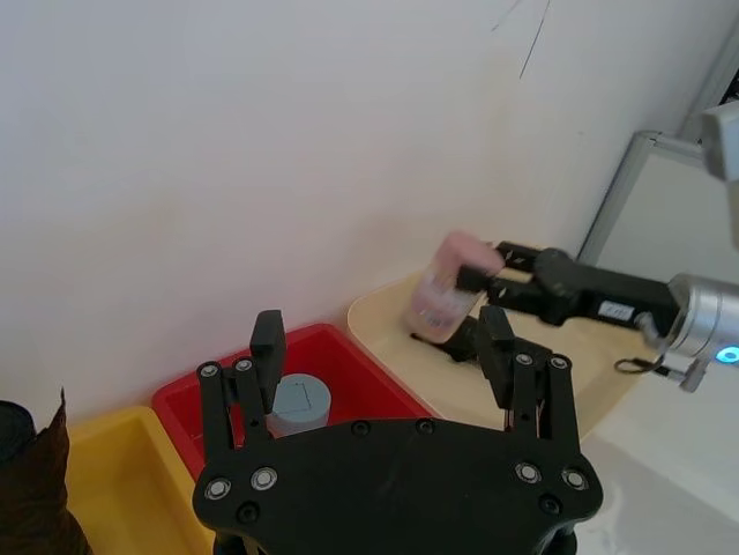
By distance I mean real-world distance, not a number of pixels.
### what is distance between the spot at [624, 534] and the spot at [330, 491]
Approximately 42.0 centimetres.

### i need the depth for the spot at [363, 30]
Depth: 33.7 centimetres.

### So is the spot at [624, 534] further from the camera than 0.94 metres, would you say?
no

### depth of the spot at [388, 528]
9.1 centimetres, roughly.

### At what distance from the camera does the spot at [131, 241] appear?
Estimated at 30.1 centimetres.

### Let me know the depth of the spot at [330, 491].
It's about 9.8 centimetres away.

